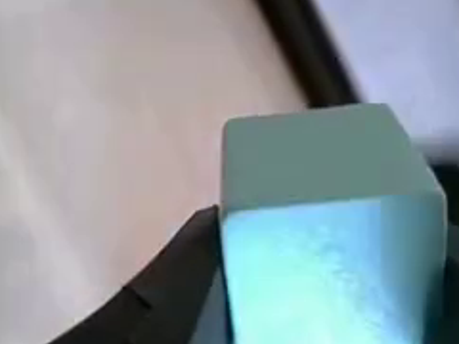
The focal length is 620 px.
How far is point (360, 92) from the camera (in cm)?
35.6
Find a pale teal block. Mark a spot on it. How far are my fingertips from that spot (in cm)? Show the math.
Where the fingertips would meet: at (317, 244), depth ≈ 10.9 cm
Pale teal block: at (331, 201), depth ≈ 8.2 cm
Ahead = object depth - fingertip depth = 8.2 - 10.9 = -2.7 cm
Right of the fingertips ≈ -0.1 cm
Down from the fingertips ≈ -1.0 cm
Distance = √(ahead² + right² + down²) = √((-2.7)² + (-0.1)² + (-1.0)²) = 2.9 cm
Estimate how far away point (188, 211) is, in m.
0.297
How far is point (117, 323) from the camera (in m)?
0.065
